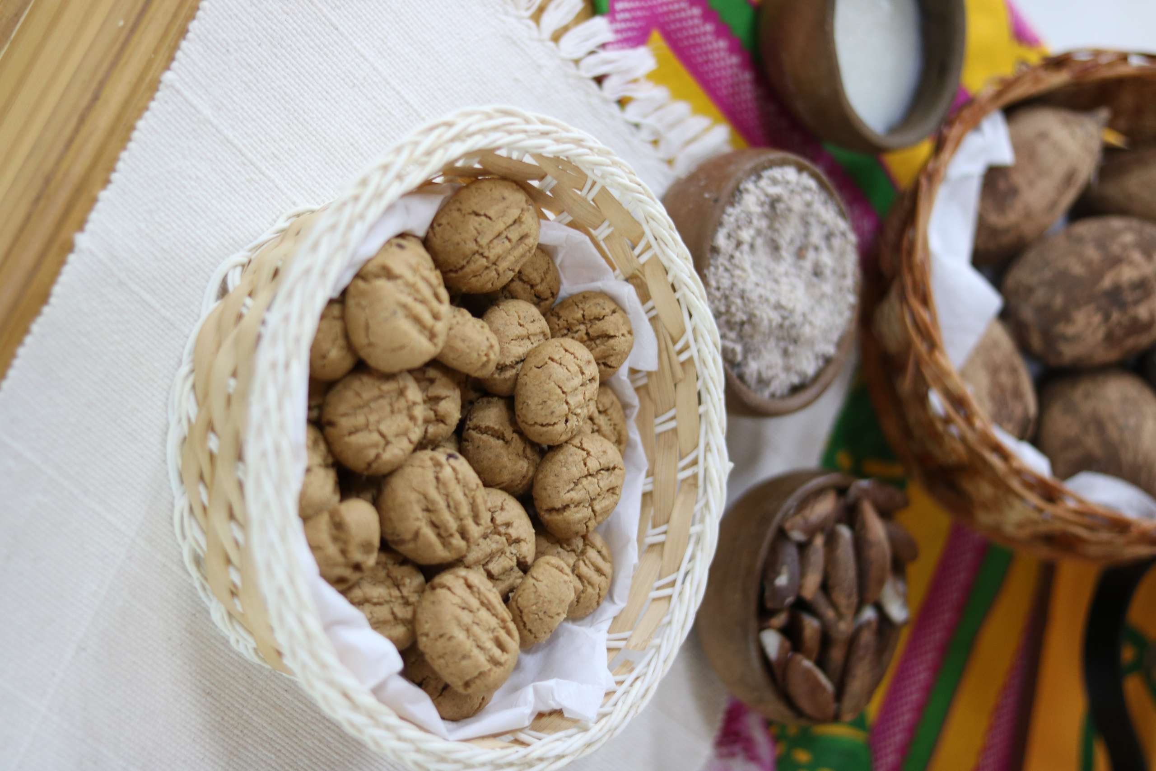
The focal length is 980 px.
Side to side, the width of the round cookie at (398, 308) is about 3.6 centimeters.
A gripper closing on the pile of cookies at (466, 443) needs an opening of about 9.3 centimeters.
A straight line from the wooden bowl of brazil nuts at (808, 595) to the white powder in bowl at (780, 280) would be 11.8 centimeters long.
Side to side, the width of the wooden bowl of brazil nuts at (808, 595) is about 9.4 centimeters.
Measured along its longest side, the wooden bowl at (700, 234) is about 9.8 centimeters.
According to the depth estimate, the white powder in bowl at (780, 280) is 36.9 centimeters from the camera.
